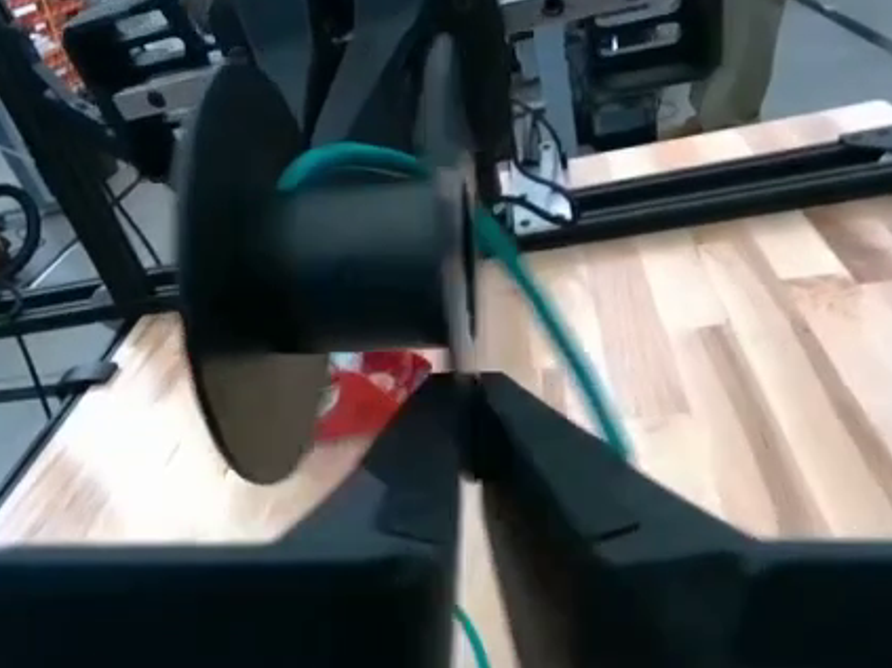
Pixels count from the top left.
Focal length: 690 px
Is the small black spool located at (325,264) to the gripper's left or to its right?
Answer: left
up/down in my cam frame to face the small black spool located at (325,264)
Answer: up
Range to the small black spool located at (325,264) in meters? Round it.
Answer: 0.10
